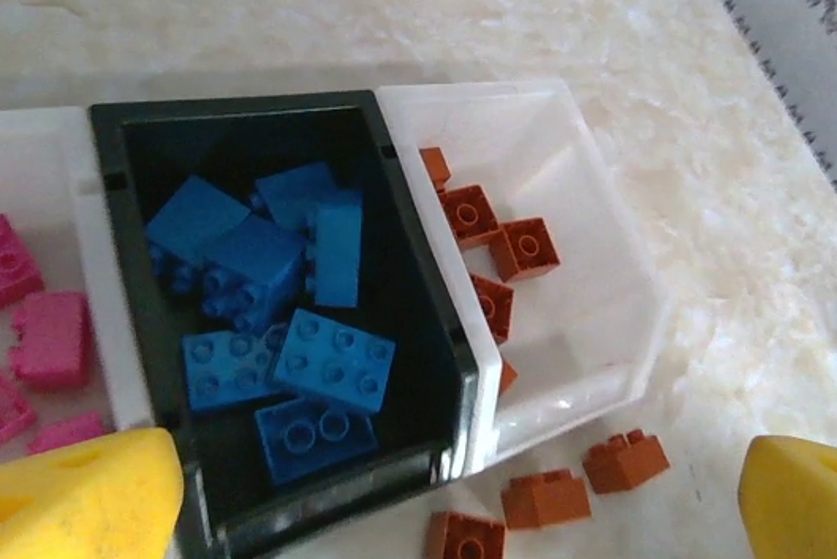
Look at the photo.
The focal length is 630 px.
### If the photo were flipped horizontally, which side would the pink brick at [51, 355] be on, left or right? Answer in JSON.
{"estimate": "right"}

### Split the photo with one vertical cut so the pink brick at [51, 355] and the orange-brown lego at [462, 553] land in different parts: is the orange-brown lego at [462, 553] in the left or right part? Answer in JSON.
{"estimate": "right"}

### Turned a quarter turn counterclockwise, would the blue brick at [309, 434] sit above the orange-brown lego at [462, 553] in the picture? Answer in JSON.
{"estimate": "no"}

